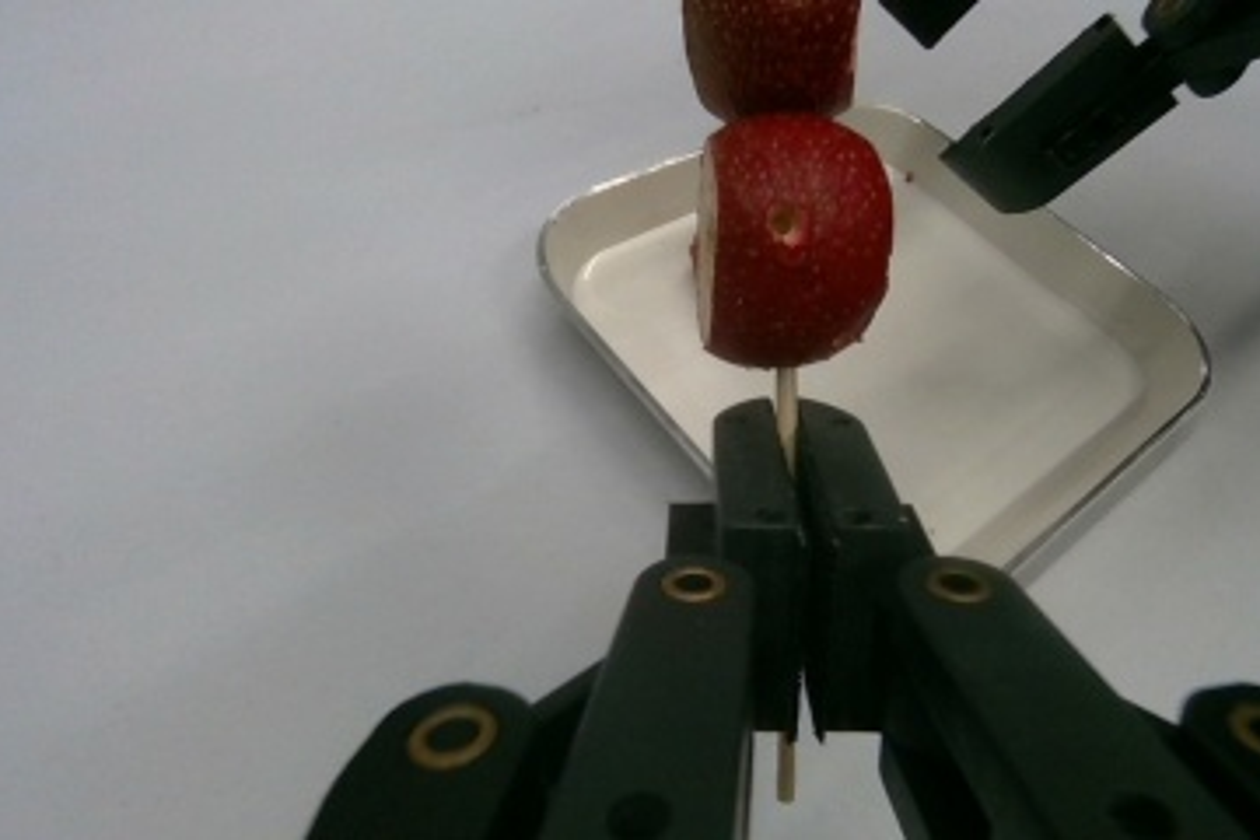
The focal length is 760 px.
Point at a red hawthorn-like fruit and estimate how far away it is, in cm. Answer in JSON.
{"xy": [792, 243], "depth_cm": 8.4}
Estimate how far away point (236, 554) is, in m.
0.164
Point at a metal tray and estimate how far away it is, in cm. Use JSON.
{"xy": [1020, 379], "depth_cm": 21.9}
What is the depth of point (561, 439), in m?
0.191
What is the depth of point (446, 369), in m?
0.199
